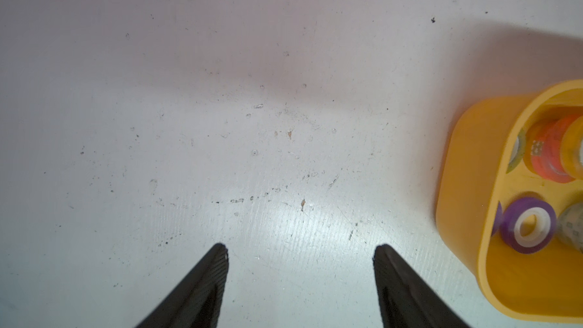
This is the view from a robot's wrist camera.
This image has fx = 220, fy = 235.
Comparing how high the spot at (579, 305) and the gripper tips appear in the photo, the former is lower.
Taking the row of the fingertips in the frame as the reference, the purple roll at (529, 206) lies above it.
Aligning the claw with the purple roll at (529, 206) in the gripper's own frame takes 22.5cm to the right and 6.6cm down.
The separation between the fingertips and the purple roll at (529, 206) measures 25.3cm.
